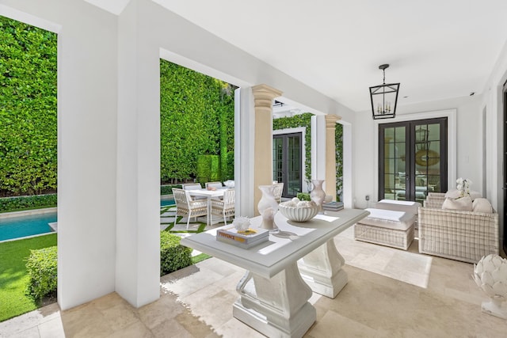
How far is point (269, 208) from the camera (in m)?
1.842
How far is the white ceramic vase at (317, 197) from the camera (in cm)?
234.4
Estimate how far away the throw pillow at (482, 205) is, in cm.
301.4
